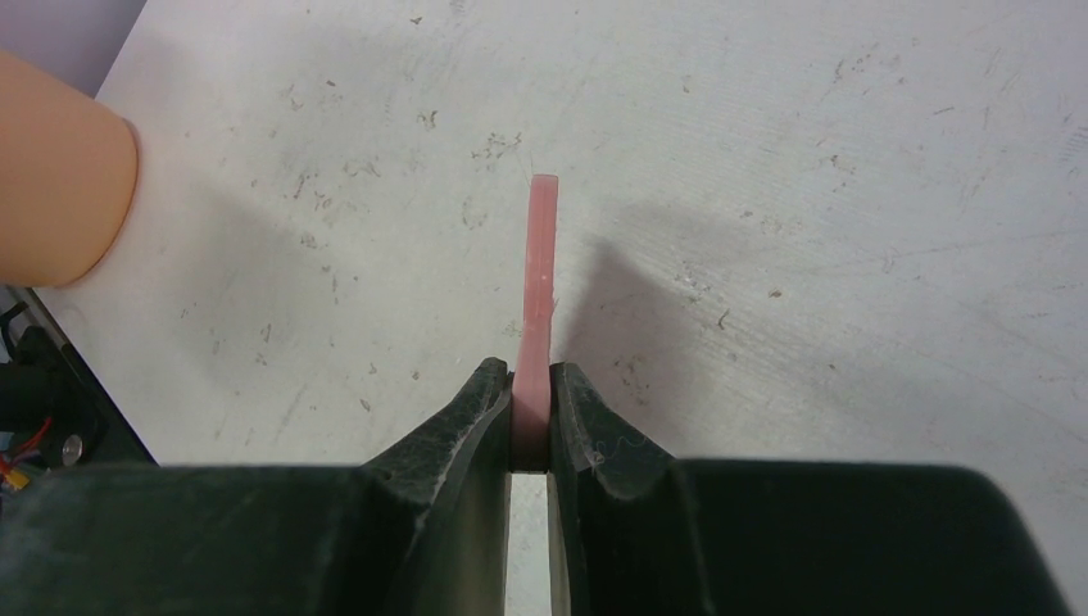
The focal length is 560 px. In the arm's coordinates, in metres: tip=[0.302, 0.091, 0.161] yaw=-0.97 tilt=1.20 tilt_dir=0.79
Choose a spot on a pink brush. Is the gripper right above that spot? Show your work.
Pink brush: pixel (530, 417)
Going straight down, the gripper lands at: (668, 419)
Offset right in the picture ≈ 0.009 m, after correcting for the viewing angle (in raw pixels, the point is left of the landing spot)
Offset up in the picture ≈ -0.013 m
Picture right, in the arm's axes = (cos(yaw), sin(yaw)) = (cos(-0.97), sin(-0.97)) = (0.565, -0.825)
Picture up, in the arm's axes = (-sin(yaw), cos(yaw)) = (0.825, 0.565)
Move = offset right × picture right + offset up × picture up = 0.009 × (0.565, -0.825) + (-0.013) × (0.825, 0.565) = (-0.006, -0.015) m
Target = tip + move = (0.302, 0.091) + (-0.006, -0.015) = (0.296, 0.076) m
Length of the move = √((-0.006)² + (-0.015)²) = 0.016 m
Lined up (within 0.02 m)? 0.016 < 0.02, so yes
